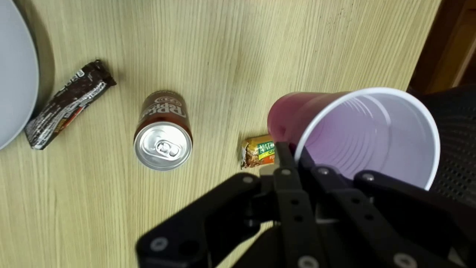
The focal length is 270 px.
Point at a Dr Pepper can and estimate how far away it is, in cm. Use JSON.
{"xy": [164, 130], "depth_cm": 26.1}
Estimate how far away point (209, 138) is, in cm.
39.0
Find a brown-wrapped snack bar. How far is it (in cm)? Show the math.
Position in the image: (70, 106)
Edge pixels: (27, 140), (107, 68)
Size in pixels = √((107 − 27)² + (140 − 68)²) = 108 px
Physical size ≈ 12.5 cm
Depth = focal length × physical size ÷ size in pixels = 270 × 12.5 ÷ 108 = 31.2 cm
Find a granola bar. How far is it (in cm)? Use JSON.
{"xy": [258, 150], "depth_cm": 39.5}
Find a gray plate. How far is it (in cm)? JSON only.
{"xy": [15, 74], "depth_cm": 30.1}
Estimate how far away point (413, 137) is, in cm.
18.1
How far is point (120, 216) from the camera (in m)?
0.41
